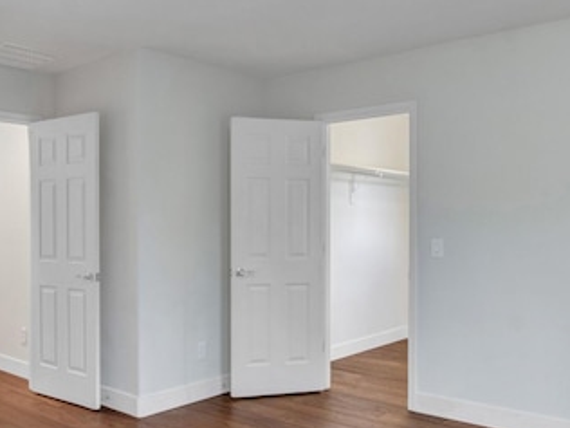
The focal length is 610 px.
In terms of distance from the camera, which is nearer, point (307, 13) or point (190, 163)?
point (307, 13)

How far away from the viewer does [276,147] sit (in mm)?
4647

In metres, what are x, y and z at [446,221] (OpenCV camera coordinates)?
(1.07, 0.05, 4.15)

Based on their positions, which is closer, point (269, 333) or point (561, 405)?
point (561, 405)

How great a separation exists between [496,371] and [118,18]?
3153 mm

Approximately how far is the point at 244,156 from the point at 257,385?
67.6 inches

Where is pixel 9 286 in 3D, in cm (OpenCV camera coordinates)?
(-240, 63, 514)

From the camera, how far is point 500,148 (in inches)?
156

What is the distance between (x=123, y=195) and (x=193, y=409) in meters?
1.56

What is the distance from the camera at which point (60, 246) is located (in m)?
4.31

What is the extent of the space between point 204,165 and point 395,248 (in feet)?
9.32

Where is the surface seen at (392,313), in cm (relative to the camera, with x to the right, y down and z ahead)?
(112, 106, 656)

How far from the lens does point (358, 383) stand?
4.95m

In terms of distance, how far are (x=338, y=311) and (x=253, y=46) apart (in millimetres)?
2752

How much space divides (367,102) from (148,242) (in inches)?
73.9

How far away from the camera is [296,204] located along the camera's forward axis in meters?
4.73

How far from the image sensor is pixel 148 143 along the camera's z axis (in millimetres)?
4125

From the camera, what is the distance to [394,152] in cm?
672

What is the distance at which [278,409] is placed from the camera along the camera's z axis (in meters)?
4.28

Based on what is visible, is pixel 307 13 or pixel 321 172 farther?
pixel 321 172

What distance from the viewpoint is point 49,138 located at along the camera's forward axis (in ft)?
14.4
